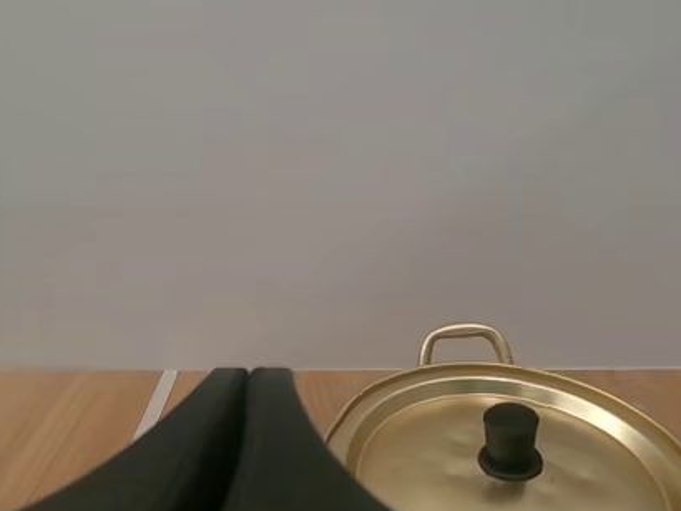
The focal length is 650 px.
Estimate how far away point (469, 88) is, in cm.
42.1
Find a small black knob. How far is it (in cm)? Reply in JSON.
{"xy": [510, 458], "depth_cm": 27.6}
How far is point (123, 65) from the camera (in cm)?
42.6
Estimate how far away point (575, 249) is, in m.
0.46
